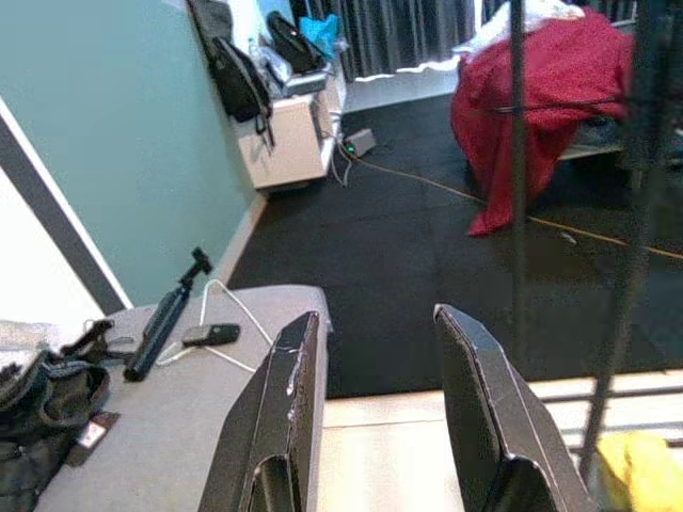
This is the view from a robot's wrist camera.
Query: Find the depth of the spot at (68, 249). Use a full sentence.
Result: The camera is separated from the spot at (68, 249) by 83.2 cm.
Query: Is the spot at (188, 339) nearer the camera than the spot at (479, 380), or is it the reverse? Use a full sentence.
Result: Measured from the camera, the closer of the spot at (188, 339) and the spot at (479, 380) is the spot at (479, 380).
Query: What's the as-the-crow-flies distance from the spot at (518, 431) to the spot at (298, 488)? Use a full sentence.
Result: From the spot at (518, 431) to the spot at (298, 488) it is 3.7 cm.
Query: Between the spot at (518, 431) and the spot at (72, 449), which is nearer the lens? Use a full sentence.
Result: Looking at the spot at (72, 449) and the spot at (518, 431), what sits nearer the lens is the spot at (518, 431).
